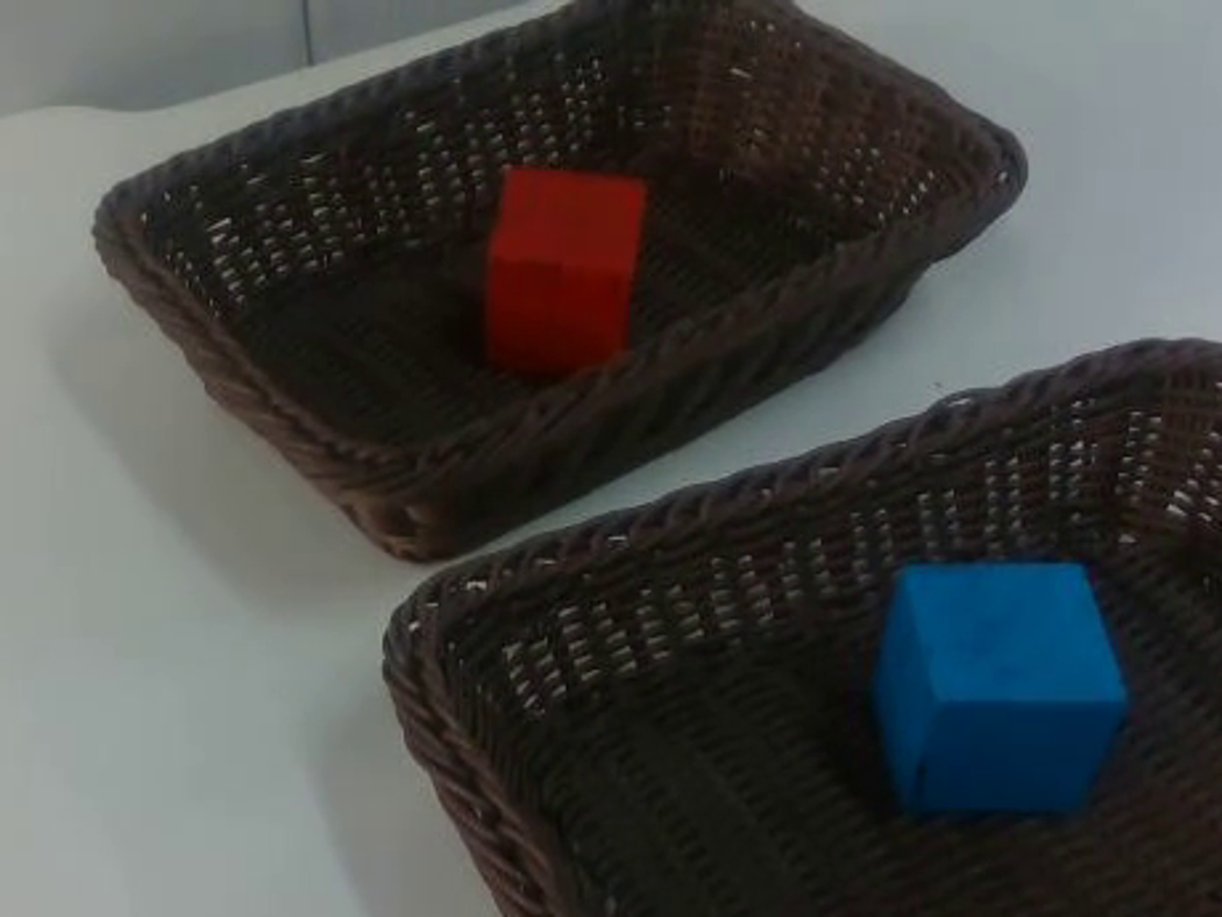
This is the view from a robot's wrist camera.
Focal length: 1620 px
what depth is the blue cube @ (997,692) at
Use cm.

42.2 cm.

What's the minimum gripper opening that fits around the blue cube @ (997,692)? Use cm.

6.9 cm.

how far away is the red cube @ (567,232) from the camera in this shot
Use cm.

54.8 cm.

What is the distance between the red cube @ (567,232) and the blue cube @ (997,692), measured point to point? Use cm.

22.2 cm.

